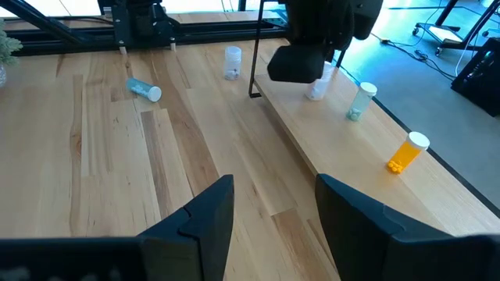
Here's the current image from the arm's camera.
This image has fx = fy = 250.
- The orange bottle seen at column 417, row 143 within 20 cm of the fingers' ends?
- no
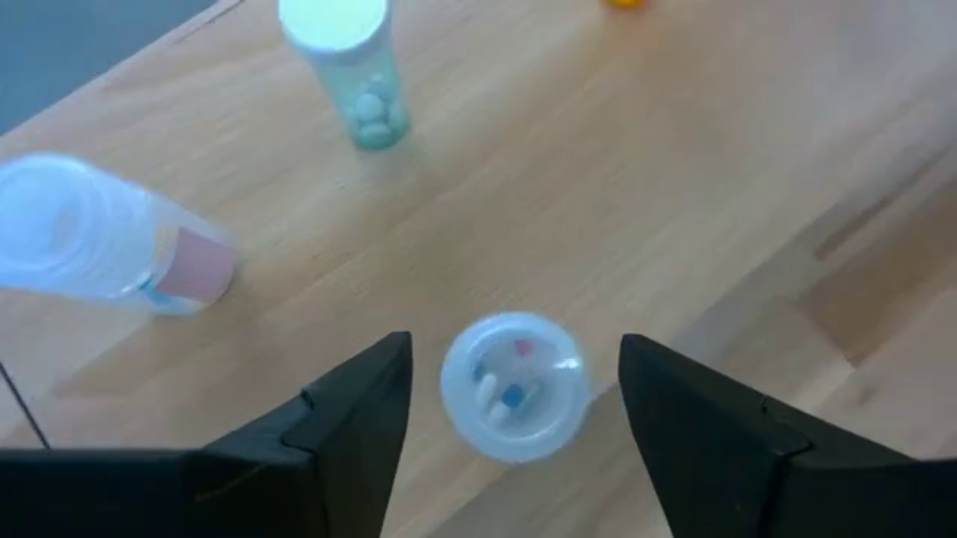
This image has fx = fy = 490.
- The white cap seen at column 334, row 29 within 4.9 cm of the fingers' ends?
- no
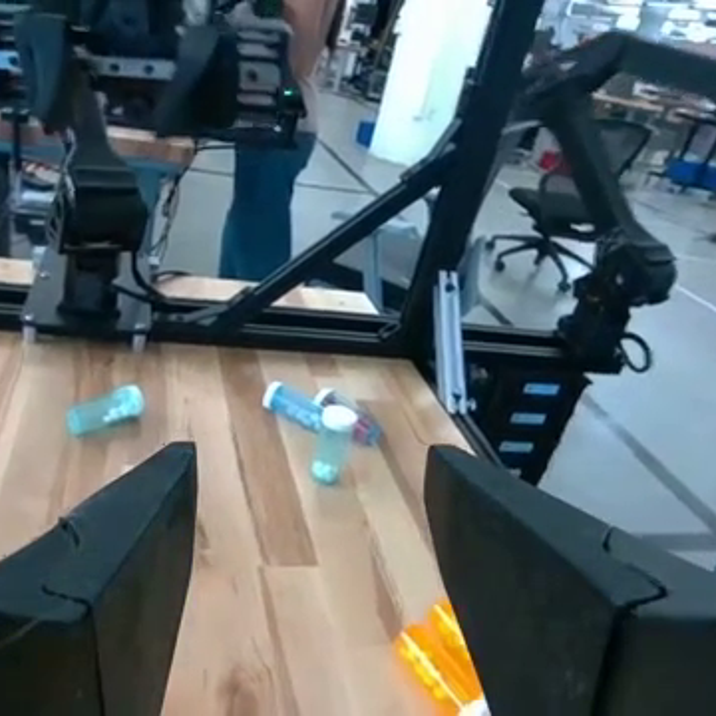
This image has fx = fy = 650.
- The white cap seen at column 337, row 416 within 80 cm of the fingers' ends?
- yes
